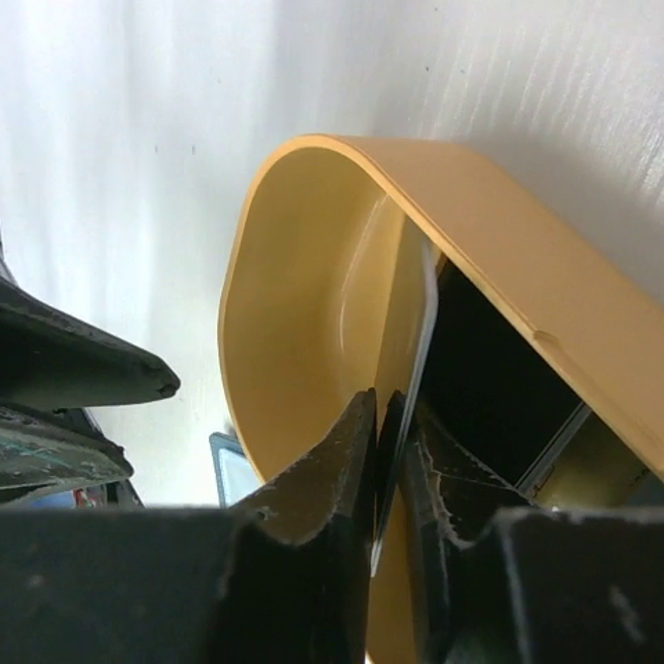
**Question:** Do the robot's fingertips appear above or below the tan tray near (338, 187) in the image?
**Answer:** Below.

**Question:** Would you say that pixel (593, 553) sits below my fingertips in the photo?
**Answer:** Yes.

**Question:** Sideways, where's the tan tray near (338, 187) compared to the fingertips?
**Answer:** Left by 0.013 m.

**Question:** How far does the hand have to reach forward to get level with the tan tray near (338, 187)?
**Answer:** 0.046 m.

